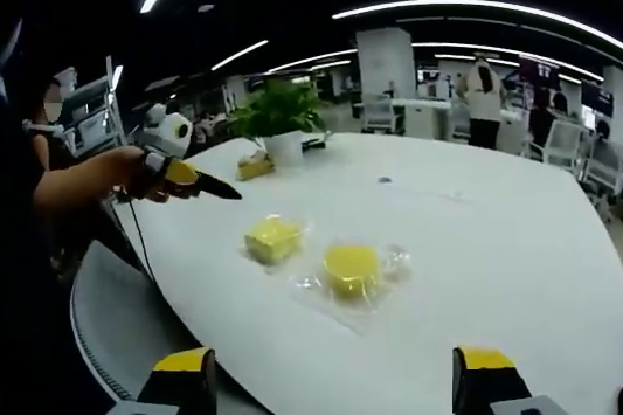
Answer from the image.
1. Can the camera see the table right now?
yes
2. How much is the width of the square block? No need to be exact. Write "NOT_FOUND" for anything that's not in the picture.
roughly 104 millimetres
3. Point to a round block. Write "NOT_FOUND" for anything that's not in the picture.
(351, 265)
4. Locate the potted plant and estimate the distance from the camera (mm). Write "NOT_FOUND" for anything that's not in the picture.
(278, 119), 782 millimetres
